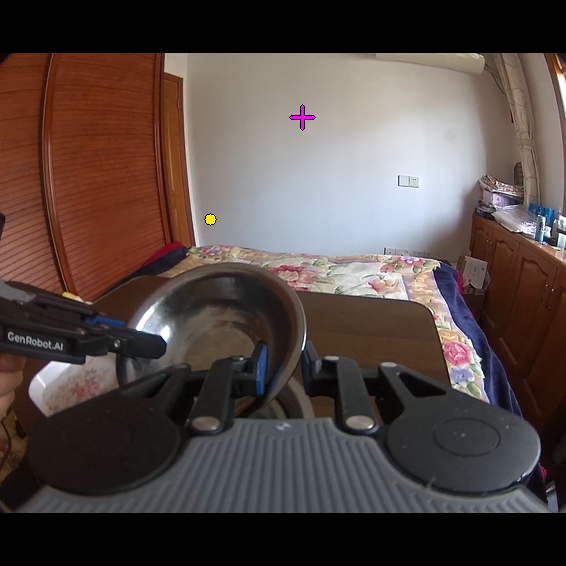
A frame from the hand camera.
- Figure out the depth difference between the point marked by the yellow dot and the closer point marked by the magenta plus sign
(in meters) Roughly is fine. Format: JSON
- {"value_m": 0.6}
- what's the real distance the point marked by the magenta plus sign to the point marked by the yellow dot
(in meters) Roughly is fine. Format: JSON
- {"value_m": 1.2}
